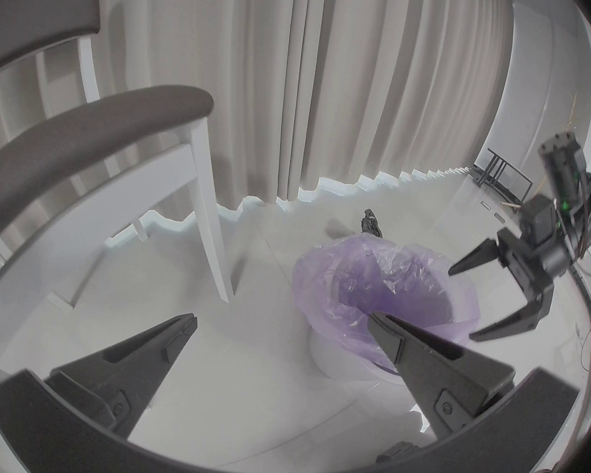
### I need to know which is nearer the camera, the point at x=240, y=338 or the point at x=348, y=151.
the point at x=240, y=338

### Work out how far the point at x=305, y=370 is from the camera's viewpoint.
365 mm

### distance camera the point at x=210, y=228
253 mm

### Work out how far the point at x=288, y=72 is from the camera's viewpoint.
398 mm

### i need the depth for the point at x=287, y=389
330 mm

